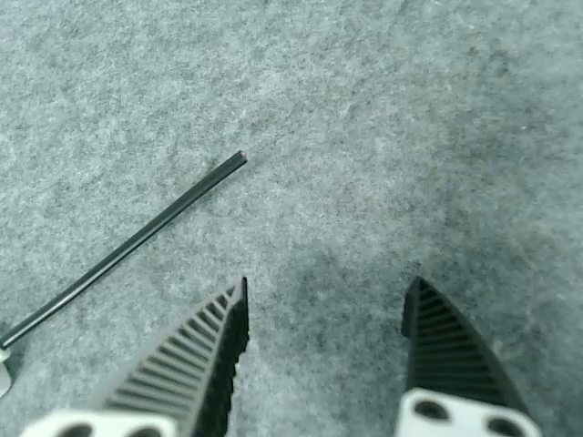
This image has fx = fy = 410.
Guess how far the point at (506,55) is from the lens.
5.6 in
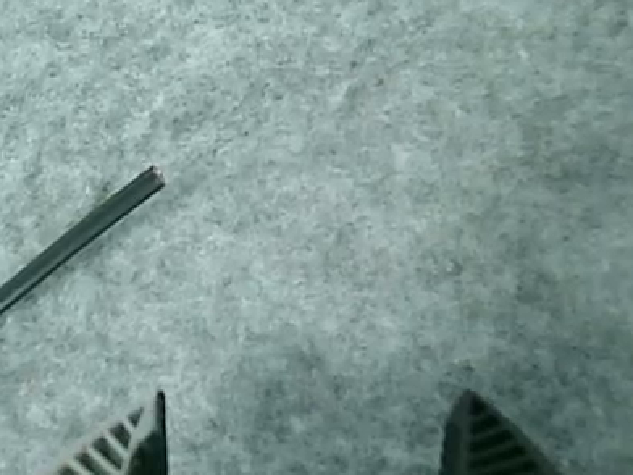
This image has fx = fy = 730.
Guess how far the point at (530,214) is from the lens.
5.7 in
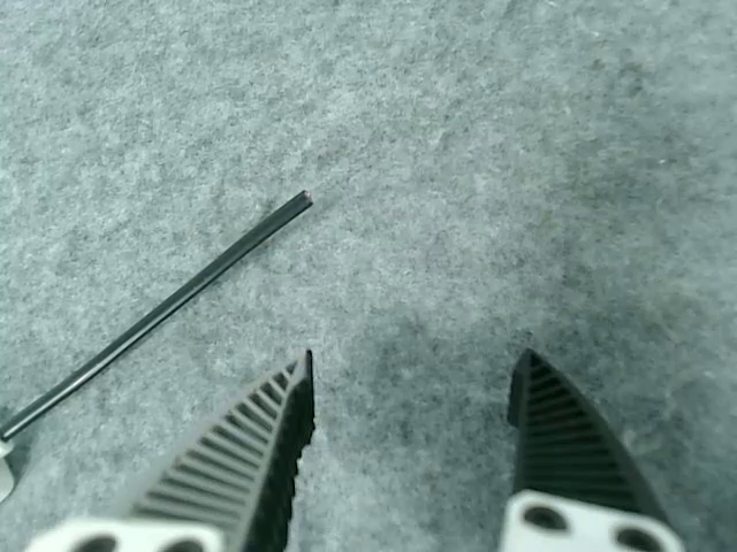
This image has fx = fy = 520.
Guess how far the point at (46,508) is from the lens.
6.8 in
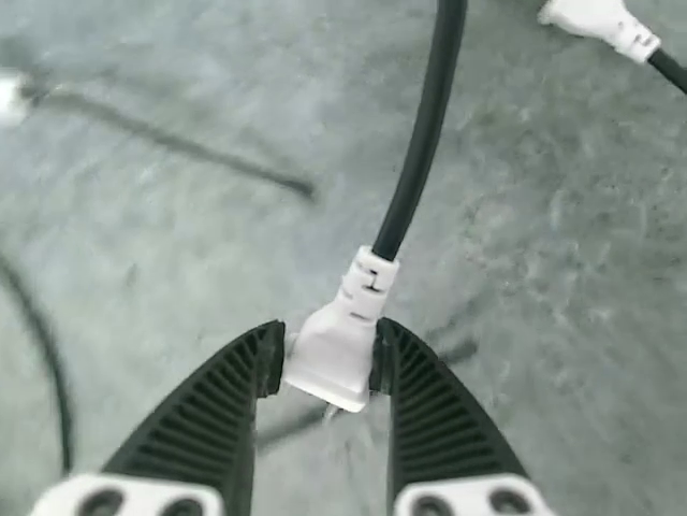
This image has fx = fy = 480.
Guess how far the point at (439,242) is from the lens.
7.3 in
